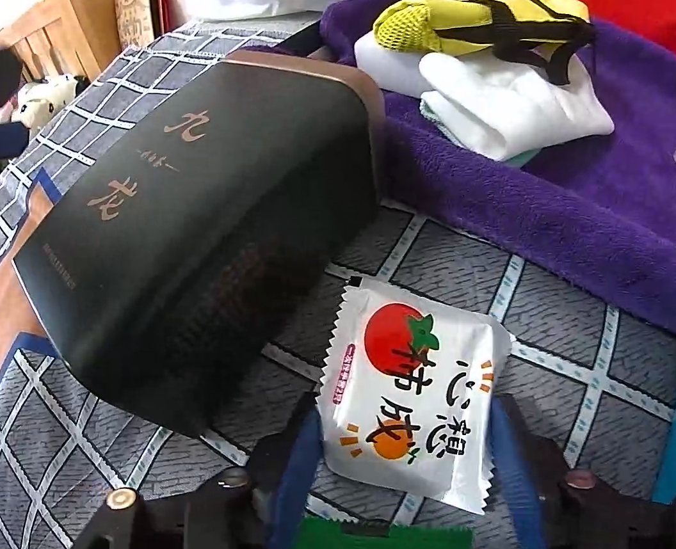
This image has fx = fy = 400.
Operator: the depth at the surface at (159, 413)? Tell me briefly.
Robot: Somewhere near 9.9cm.
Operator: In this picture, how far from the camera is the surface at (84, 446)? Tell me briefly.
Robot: Depth: 12.7cm.
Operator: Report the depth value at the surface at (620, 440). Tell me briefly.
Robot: About 9.6cm.
